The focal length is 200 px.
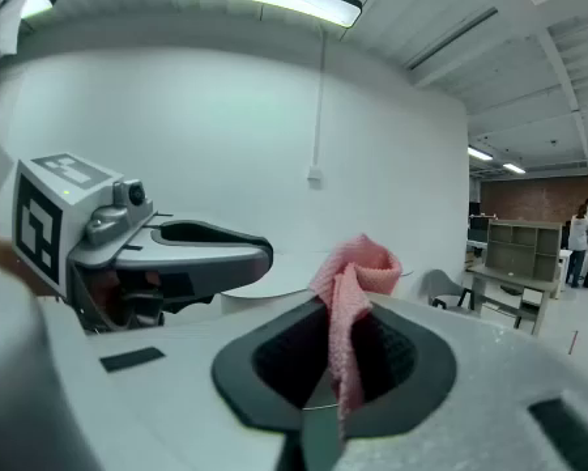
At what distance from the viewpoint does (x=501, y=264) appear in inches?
64.83

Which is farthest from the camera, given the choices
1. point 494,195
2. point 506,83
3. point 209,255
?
point 494,195

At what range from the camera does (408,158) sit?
1505 millimetres

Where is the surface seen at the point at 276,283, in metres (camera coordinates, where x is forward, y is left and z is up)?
(0.933, 0.083, -0.220)

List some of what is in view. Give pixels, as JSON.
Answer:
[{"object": "cloth", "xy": [356, 280]}]

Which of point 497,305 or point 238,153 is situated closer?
point 238,153

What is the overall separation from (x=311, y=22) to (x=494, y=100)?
2473 mm

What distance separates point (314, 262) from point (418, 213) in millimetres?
1170

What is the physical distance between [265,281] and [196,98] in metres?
1.275

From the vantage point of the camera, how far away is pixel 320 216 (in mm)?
1446

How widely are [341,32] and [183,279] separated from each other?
2.009m

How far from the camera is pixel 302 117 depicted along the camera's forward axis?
128.4cm

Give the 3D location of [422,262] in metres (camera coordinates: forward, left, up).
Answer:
(1.735, -1.271, -0.322)

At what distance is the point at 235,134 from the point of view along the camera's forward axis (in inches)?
48.61

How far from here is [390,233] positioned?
1.592 metres

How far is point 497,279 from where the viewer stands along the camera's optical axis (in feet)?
4.799

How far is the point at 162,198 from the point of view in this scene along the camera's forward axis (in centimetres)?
122.5

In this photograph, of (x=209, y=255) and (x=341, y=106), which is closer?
(x=209, y=255)
